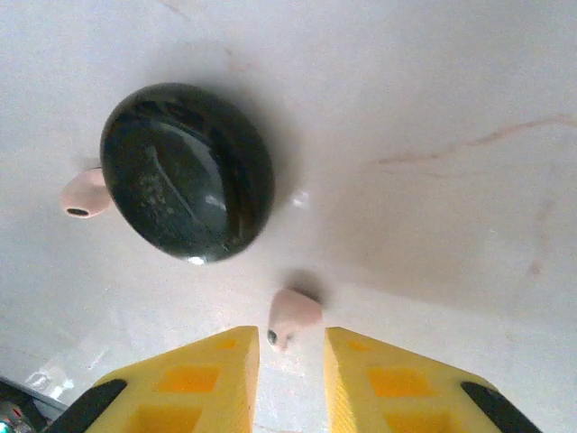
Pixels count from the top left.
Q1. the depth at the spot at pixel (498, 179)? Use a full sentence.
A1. In this image, the depth of the spot at pixel (498, 179) is roughly 7.7 cm.

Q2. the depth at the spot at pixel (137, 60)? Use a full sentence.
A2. In this image, the depth of the spot at pixel (137, 60) is roughly 9.6 cm.

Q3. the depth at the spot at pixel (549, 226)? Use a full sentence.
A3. In this image, the depth of the spot at pixel (549, 226) is roughly 7.7 cm.

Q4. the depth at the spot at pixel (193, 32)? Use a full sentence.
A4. In this image, the depth of the spot at pixel (193, 32) is roughly 8.6 cm.

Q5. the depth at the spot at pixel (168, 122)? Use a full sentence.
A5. In this image, the depth of the spot at pixel (168, 122) is roughly 8.0 cm.

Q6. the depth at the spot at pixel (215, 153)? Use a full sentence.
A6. In this image, the depth of the spot at pixel (215, 153) is roughly 7.9 cm.

